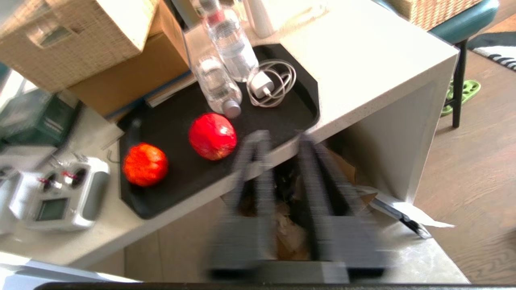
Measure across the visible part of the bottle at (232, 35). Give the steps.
Physical size ~ 6.4 cm
Edge pixels: (214, 45), (244, 30)
Size in the image = sqrt((244 - 214)**2 + (45 - 30)**2) = 34 px
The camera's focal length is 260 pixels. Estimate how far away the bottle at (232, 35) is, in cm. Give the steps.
Depth = focal length * physical size / size in the image = 260 * 6.4 / 34 = 48.9 cm
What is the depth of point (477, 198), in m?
1.064
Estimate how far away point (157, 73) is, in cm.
67.6
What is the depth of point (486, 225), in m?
1.008
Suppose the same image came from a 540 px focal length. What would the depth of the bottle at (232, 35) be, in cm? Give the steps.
Depth = focal length * physical size / size in the image = 540 * 6.4 / 34 = 101.6 cm
